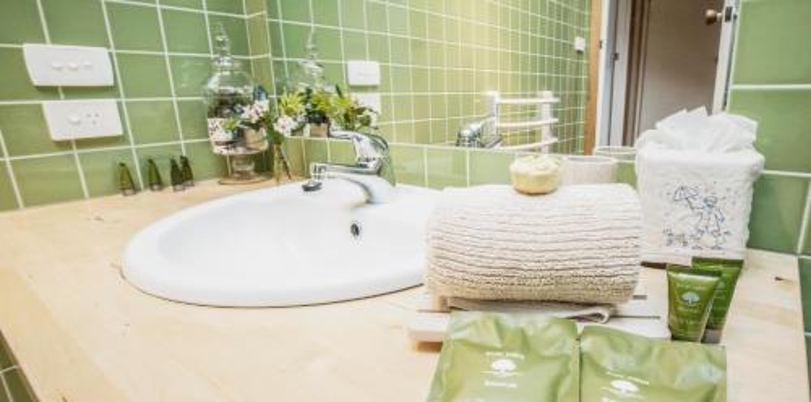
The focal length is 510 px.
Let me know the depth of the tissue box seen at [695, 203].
I'd estimate 0.479 m.
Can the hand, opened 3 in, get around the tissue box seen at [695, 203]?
nope
